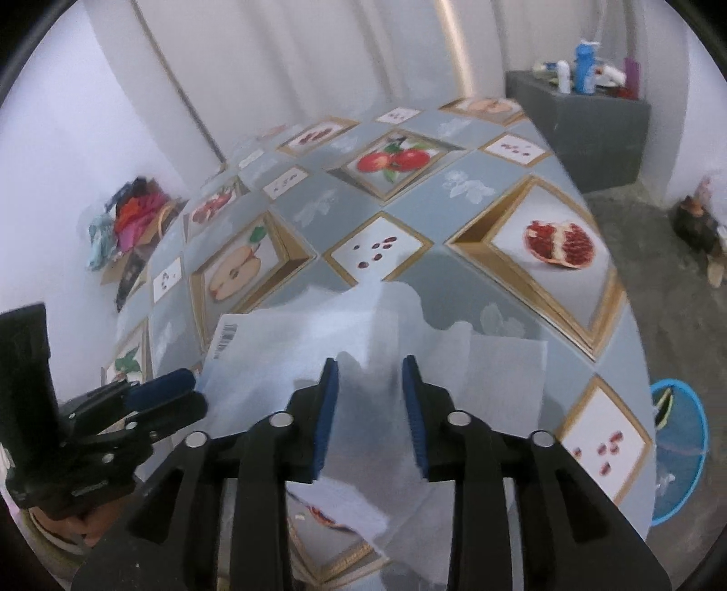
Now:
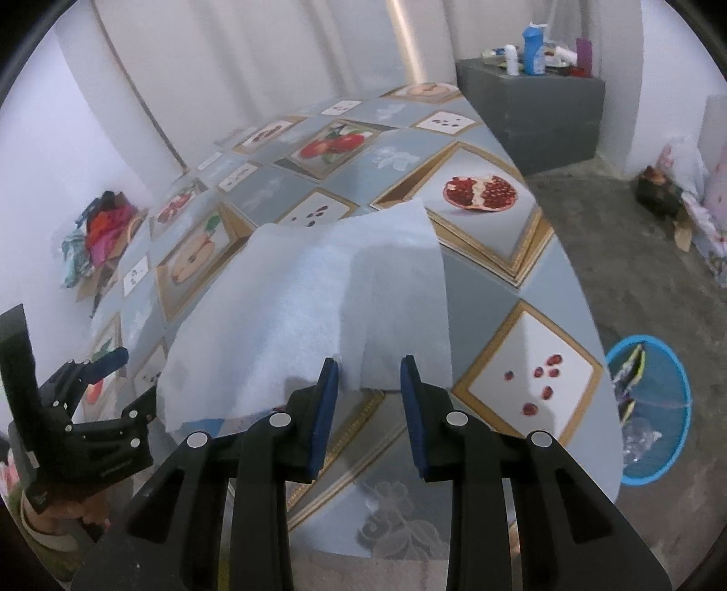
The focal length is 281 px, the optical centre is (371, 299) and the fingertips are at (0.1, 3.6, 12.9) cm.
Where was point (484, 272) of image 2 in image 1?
[566, 341]
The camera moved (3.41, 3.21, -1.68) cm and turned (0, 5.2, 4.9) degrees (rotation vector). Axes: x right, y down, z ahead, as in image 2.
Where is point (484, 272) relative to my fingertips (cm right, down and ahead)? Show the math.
Same point in image 1: (566, 341)
Lens distortion: too large to triangulate
Depth ≈ 16.2 cm
Right of the camera ≈ 6.9 cm
Down from the camera ≈ -1.7 cm
From the fingertips = (right, down, depth) - fingertips = (6.9, -1.7, 16.2) - (0.1, 3.6, 12.9) = (6.8, -5.3, 3.3) cm
Between the fingers? no
